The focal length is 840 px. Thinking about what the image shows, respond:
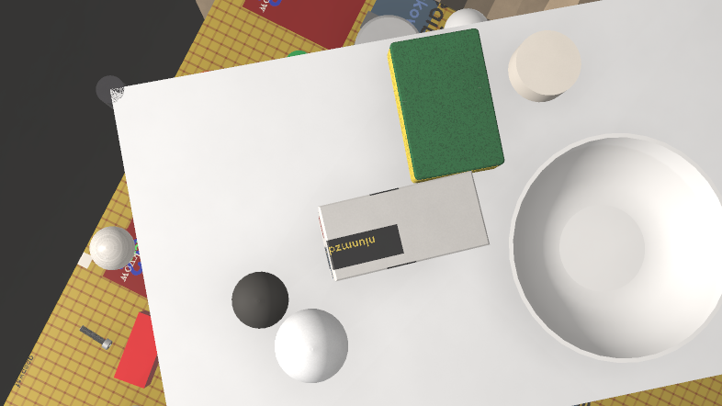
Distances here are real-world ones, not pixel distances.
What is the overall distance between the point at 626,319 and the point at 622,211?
7.9cm

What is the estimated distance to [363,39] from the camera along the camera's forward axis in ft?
3.37

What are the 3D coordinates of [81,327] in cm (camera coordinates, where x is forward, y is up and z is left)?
(101.1, -14.9, 33.5)

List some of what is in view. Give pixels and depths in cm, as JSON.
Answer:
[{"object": "ball", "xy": [112, 248], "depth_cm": 97.9}, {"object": "block", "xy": [139, 354], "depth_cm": 98.4}, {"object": "sponge", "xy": [445, 105], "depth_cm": 59.9}]

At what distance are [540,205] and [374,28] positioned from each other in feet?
1.58

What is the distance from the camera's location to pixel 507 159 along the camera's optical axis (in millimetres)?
629

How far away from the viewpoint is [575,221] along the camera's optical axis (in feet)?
2.05

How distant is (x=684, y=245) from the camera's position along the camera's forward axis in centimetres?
61.4

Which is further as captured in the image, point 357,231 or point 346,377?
point 346,377

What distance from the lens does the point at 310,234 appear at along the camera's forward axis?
618 millimetres

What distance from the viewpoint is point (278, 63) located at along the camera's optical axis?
0.63 m

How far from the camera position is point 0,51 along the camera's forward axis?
1047 millimetres

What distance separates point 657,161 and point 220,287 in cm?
32.6

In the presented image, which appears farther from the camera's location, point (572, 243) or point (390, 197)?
point (572, 243)

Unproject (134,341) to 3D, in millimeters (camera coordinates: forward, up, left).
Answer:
(985, -161, 264)

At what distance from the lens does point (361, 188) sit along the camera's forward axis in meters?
0.62

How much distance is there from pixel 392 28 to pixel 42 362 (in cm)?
58.4
